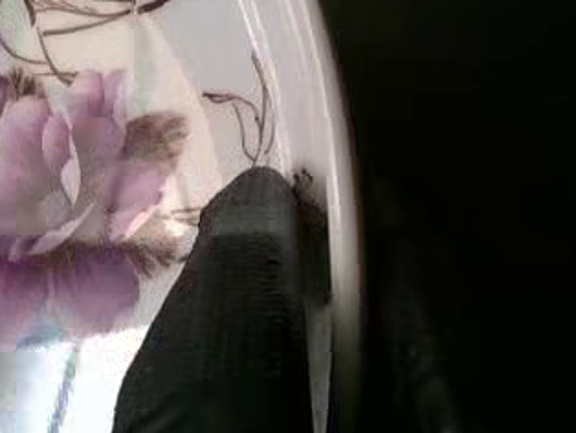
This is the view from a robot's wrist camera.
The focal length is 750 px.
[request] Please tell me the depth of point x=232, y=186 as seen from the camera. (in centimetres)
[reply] 8.6 cm
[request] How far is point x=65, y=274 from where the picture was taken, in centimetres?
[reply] 12.5 cm
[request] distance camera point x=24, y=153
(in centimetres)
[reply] 13.1 cm
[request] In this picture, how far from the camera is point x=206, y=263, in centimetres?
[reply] 7.6 cm
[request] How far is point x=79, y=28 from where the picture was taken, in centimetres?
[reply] 13.1 cm
